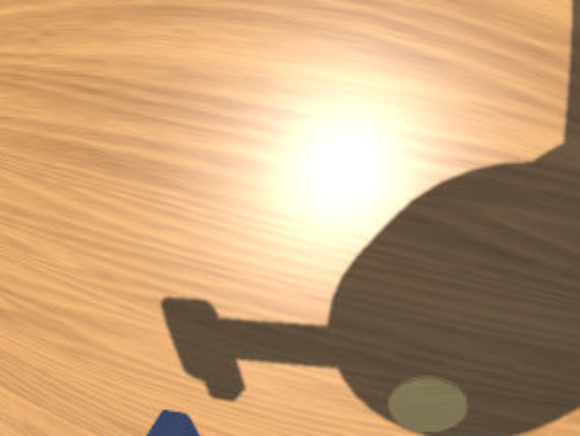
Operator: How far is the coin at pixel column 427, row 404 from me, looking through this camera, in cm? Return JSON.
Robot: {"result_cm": 10.7}
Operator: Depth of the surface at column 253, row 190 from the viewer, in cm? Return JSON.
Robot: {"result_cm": 9.8}
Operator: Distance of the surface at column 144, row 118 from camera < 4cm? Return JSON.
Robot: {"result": false}
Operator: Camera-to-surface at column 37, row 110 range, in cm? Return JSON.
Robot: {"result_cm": 10.9}
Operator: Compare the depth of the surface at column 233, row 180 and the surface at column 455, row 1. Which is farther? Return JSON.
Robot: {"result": "surface at column 233, row 180"}
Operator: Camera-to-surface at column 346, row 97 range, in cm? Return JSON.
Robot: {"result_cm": 8.4}
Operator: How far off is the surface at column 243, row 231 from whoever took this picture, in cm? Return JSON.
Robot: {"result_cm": 10.3}
